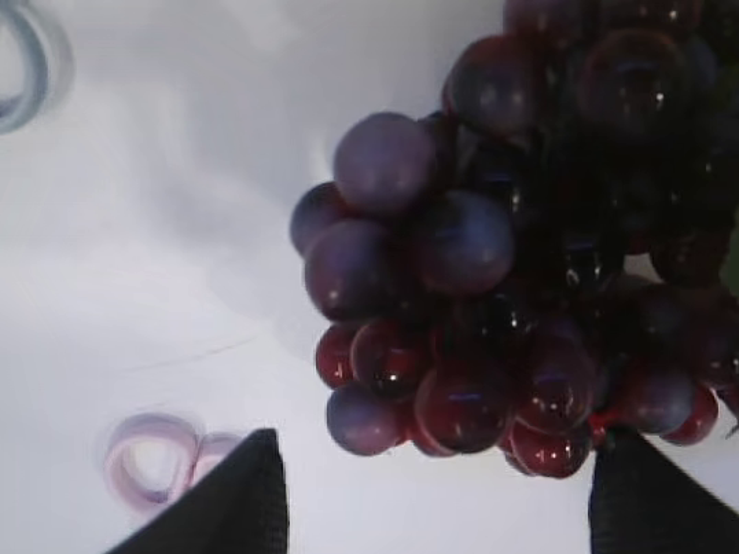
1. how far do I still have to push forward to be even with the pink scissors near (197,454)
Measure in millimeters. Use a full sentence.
Moving straight along its axis, the tool tip reaches the level of the pink scissors near (197,454) after 79 mm.
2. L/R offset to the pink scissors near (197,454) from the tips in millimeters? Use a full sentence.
The arm's lateral step to align the jaws with the pink scissors near (197,454) is 75 mm to the left.
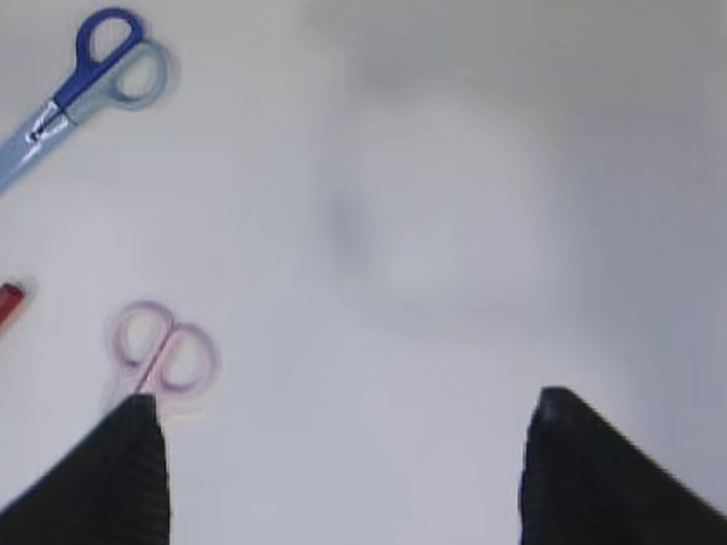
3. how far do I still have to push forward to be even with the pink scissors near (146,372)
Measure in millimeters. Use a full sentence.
Moving straight along its axis, the tool tip reaches the level of the pink scissors near (146,372) after 237 mm.
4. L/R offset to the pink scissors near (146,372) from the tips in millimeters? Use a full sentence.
The arm's lateral step to align the jaws with the pink scissors near (146,372) is 86 mm to the left.
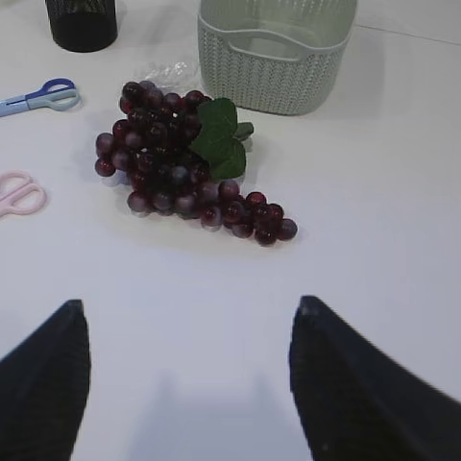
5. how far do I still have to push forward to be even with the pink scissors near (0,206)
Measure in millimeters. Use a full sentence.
Moving straight along its axis, the tool tip reaches the level of the pink scissors near (0,206) after 282 mm.
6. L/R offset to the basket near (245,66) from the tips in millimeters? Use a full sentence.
The arm's lateral step to align the jaws with the basket near (245,66) is 63 mm to the right.
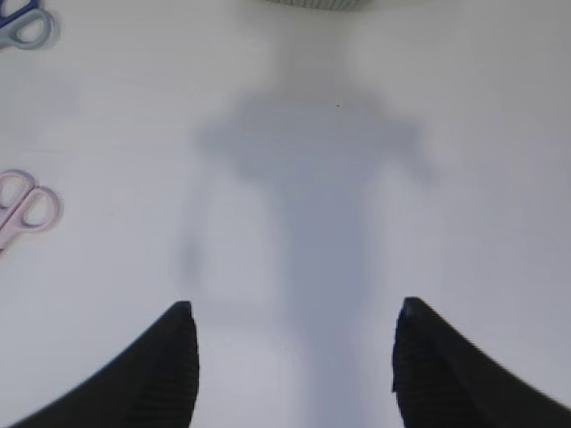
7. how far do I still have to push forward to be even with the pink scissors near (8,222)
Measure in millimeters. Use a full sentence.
Moving straight along its axis, the tool tip reaches the level of the pink scissors near (8,222) after 225 mm.
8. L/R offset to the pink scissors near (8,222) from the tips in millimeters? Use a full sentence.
The arm's lateral step to align the jaws with the pink scissors near (8,222) is 207 mm to the left.
